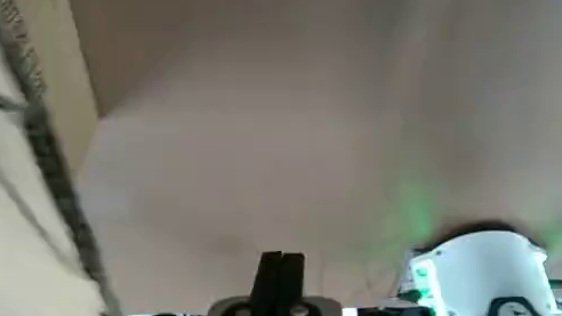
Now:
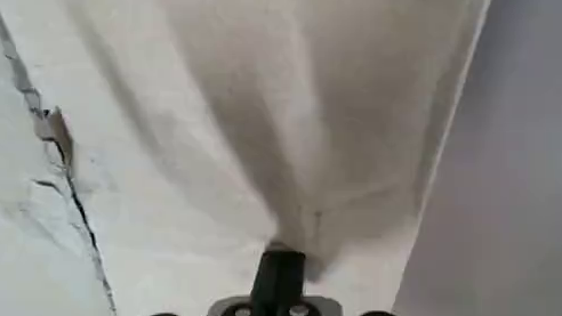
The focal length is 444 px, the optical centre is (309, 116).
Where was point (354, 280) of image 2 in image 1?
[45, 217]
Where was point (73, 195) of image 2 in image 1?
out of view
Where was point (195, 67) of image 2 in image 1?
out of view
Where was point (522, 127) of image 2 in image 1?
[244, 98]
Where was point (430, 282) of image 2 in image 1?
[201, 225]
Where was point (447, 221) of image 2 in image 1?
[201, 174]
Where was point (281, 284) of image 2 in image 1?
on the gripper
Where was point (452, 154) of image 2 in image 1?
[189, 116]
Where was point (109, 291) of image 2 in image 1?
out of view
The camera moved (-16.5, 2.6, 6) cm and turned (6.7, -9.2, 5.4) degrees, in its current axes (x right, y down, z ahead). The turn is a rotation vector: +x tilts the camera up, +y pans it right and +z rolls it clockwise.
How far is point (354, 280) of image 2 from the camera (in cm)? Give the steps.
In image 1: (45, 217)
Lens distortion: small
Corrected for the turn = (45, 217) rotated by (-6.7, 9.2, -5.4) degrees = (139, 284)
Disparity in x = 139 - 354 = -215 px
Pixels from centre = 139 - 309 = -170 px
Depth = (focal length * move right - pixels from centre * move ahead) / disparity = (444 * (-16.5) - (-170) * 6) / (-215) = (-7326 - (-1020)) / (-215) = -6306 / (-215) = 29.3 cm
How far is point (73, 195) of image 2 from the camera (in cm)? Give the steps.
In image 1: out of view, so can't triangulate
Depth: about 26.4 cm
